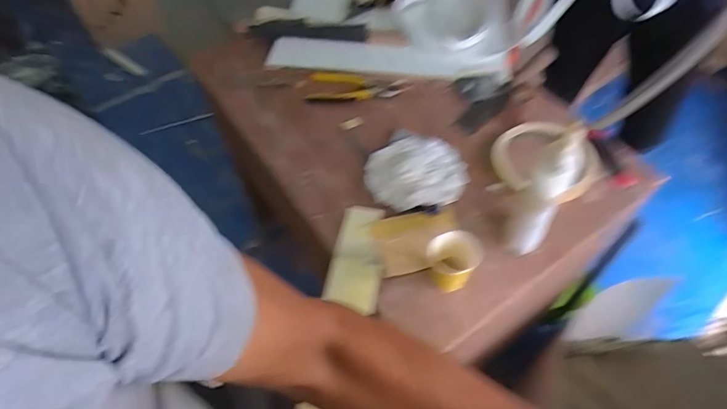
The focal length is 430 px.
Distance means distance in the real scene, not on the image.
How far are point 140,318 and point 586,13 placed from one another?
1.097 m

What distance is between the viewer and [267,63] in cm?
107.3

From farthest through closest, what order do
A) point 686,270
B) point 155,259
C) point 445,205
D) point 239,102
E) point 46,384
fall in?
point 686,270 → point 239,102 → point 445,205 → point 155,259 → point 46,384

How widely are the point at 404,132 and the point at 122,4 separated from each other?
206.6cm

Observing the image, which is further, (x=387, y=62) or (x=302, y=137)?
(x=387, y=62)

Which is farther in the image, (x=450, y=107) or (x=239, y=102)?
(x=239, y=102)

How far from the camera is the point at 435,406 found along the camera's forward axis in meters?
0.331

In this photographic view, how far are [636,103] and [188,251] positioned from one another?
120.4cm

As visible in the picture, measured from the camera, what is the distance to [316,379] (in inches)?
12.73

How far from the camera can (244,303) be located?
0.244m

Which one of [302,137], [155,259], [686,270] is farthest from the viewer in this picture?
[686,270]

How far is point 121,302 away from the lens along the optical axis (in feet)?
0.578

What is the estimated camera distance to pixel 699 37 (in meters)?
0.950

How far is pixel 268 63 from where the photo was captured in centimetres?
107.9

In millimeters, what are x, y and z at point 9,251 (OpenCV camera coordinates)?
(-116, 15, 142)

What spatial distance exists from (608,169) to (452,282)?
41.7cm

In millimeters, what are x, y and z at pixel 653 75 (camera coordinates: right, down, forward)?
(699, -311, 1042)

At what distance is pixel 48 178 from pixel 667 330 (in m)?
1.687

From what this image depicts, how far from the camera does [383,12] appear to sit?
3.713 feet

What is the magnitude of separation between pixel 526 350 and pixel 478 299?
3.102 ft

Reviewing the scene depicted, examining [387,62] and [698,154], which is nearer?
[387,62]

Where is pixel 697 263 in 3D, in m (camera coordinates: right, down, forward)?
(1.246, 0.222, 1.615)

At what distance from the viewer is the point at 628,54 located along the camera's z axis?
1.141m
